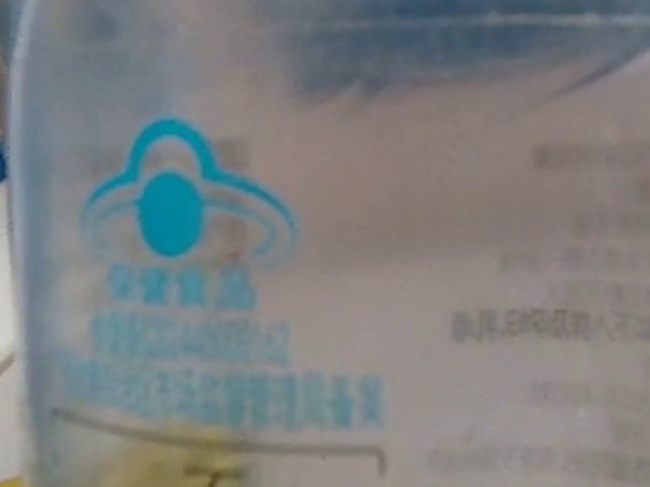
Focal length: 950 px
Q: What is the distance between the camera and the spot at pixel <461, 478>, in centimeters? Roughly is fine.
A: Looks like 5cm.
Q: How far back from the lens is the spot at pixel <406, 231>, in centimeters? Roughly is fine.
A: 5cm, roughly.
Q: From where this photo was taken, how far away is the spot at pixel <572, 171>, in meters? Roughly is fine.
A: It's 0.05m away.
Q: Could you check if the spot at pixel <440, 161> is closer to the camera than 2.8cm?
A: no
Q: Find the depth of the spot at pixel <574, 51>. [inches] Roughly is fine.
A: 2in.
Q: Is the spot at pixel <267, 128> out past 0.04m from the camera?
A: yes
